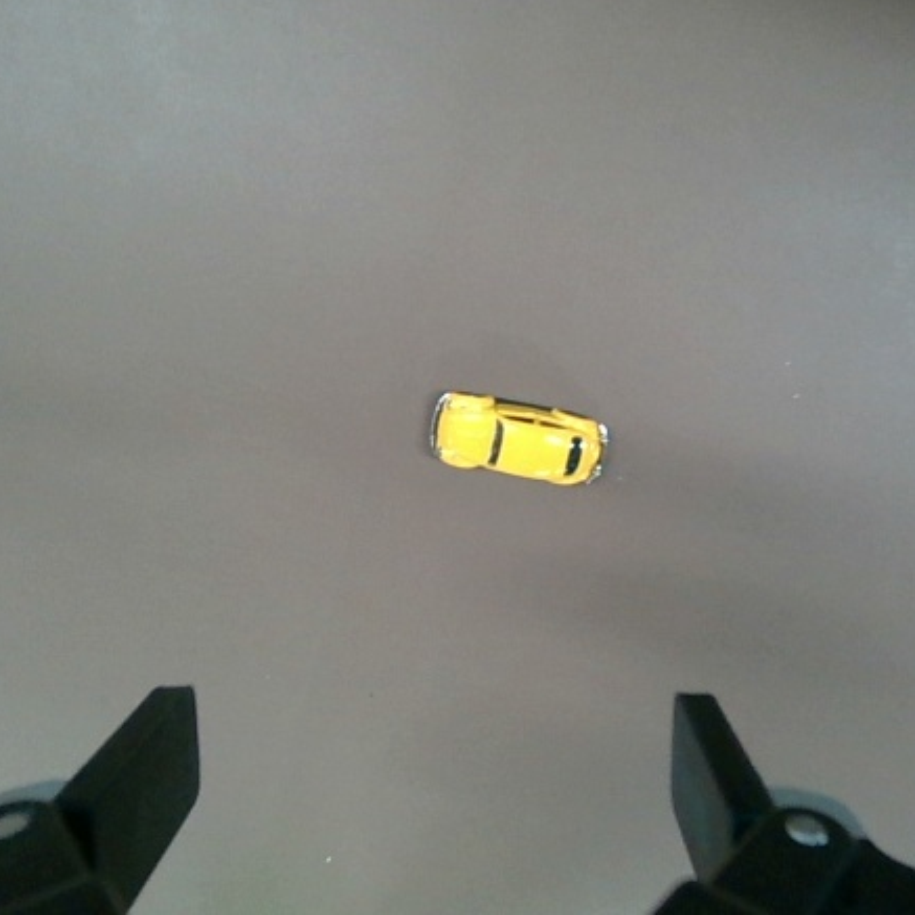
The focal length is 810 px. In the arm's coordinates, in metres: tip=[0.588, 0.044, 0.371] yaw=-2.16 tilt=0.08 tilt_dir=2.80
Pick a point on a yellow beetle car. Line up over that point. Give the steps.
Yellow beetle car: at (478, 432)
Going straight down, the gripper lands at: (460, 398)
Offset right in the picture ≈ 0.011 m
Offset up in the picture ≈ -0.019 m
Picture right, in the arm's axes = (cos(yaw), sin(yaw)) = (cos(-2.16), sin(-2.16)) = (-0.556, -0.831)
Picture up, in the arm's axes = (-sin(yaw), cos(yaw)) = (0.831, -0.556)
Move = offset right * picture right + offset up * picture up = 0.011 * (-0.556, -0.831) + (-0.019) * (0.831, -0.556) = (-0.022, 0.001) m
Goal = tip + move = (0.588, 0.044) + (-0.022, 0.001) = (0.566, 0.045) m
Length of the move = sqrt((-0.022)^2 + 0.001^2) = 0.022 m
Lined up before the move (within 0.02 m)? 0.022 >= 0.02, so no
